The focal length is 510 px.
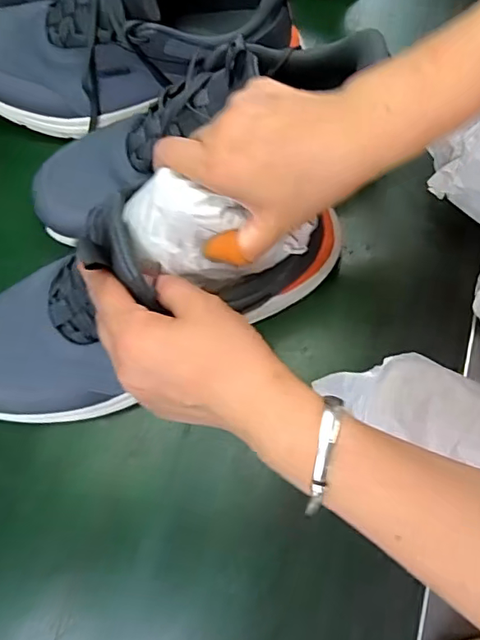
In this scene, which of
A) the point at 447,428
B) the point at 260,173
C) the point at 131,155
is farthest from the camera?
the point at 131,155

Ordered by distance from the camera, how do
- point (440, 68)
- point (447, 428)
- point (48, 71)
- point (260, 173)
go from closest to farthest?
1. point (440, 68)
2. point (260, 173)
3. point (447, 428)
4. point (48, 71)

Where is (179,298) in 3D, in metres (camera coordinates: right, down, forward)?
(-0.033, -0.015, 0.305)

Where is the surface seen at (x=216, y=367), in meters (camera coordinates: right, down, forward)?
(-0.010, 0.022, 0.282)

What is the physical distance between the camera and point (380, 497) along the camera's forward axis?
24.1 cm

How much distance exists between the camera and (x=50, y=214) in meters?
0.42

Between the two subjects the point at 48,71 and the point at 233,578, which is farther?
the point at 233,578

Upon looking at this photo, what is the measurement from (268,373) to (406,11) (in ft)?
1.46

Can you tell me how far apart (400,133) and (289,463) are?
17.2 cm

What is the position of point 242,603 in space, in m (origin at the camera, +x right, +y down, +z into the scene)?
(0.007, 0.231, 0.483)

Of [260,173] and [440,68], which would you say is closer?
[440,68]

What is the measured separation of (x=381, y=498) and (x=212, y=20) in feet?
1.43

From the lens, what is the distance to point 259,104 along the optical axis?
265 mm

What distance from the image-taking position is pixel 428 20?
0.49m

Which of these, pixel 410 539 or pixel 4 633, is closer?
pixel 410 539

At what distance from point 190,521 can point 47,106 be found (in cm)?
39.8

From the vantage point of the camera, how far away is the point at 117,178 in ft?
1.32

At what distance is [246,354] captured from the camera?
0.925 feet

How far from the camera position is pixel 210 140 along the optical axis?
0.28 m

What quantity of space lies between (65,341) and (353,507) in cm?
23.8

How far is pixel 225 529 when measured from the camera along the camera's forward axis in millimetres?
529

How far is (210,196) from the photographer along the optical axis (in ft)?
0.93

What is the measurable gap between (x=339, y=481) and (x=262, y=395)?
5.5 centimetres
